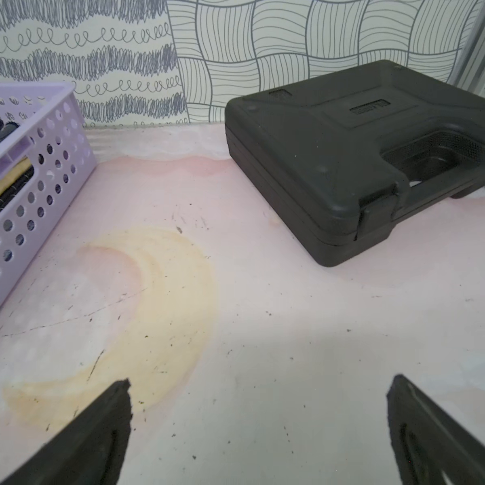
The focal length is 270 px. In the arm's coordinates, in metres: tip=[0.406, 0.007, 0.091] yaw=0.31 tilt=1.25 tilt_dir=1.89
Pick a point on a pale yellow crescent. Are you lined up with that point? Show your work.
Pale yellow crescent: pixel (174, 294)
Where the gripper would land if lowered straight down: (258, 445)
Error right in the image ~ -0.067 m
Error up in the image ~ 0.091 m
Image right, in the arm's axes = (cos(yaw), sin(yaw)) = (cos(0.31), sin(0.31)) = (0.952, 0.305)
Image up, in the arm's axes = (-sin(yaw), cos(yaw)) = (-0.305, 0.952)
Move = error right * image right + error up * image up = -0.067 * (0.952, 0.305) + 0.091 * (-0.305, 0.952) = (-0.092, 0.066) m
New position = tip + move = (0.406, 0.007) + (-0.092, 0.066) = (0.314, 0.073) m
Length of the move = sqrt((-0.092)**2 + 0.066**2) = 0.113 m
Lined up (within 0.02 m)? 0.113 >= 0.02, so no
